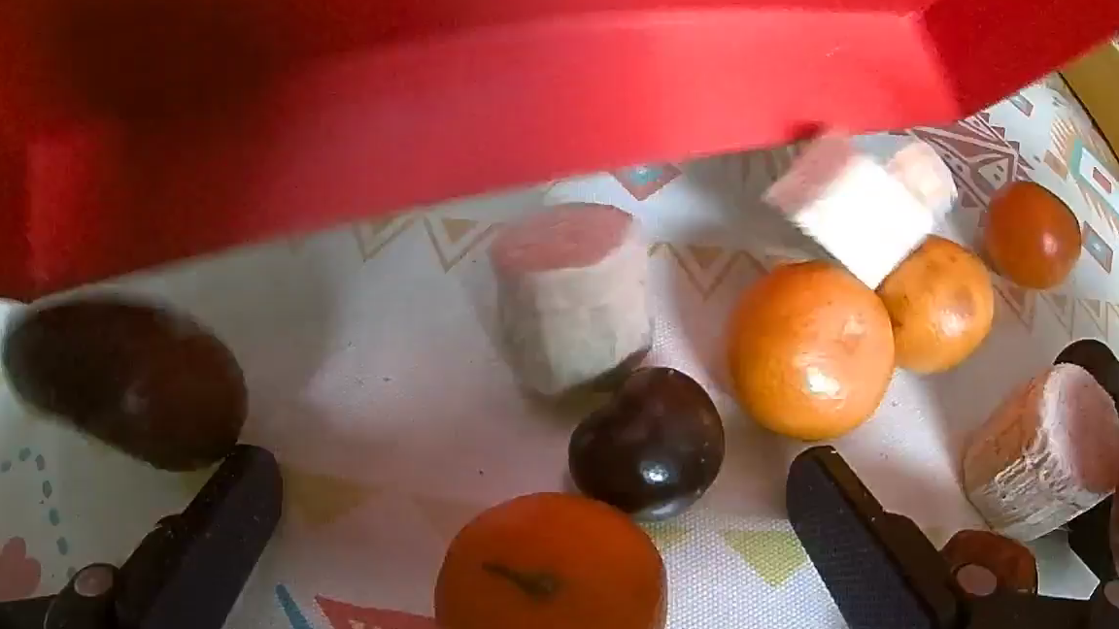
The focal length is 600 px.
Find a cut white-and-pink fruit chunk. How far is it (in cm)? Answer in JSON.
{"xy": [572, 291], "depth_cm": 9.9}
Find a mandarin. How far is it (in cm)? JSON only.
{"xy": [551, 599], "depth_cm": 7.3}
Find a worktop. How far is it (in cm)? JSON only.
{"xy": [364, 399], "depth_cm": 12.4}
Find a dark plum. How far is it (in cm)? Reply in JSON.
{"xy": [648, 441], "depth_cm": 9.6}
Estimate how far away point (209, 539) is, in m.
0.077
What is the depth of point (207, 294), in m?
0.140
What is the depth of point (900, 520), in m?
0.074
